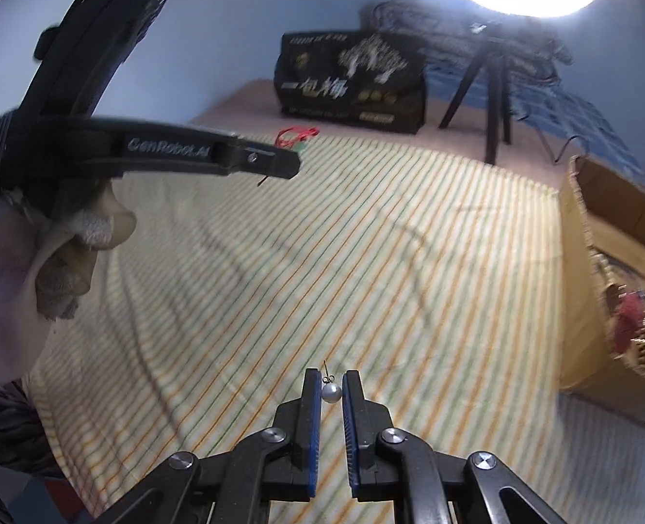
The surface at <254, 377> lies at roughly 0.176 m from the camera.
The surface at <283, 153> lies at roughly 0.168 m from the camera.
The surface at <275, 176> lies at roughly 0.171 m from the camera.
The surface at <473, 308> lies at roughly 0.190 m from the camera.
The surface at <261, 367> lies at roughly 0.180 m from the camera.
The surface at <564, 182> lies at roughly 0.239 m from the camera.
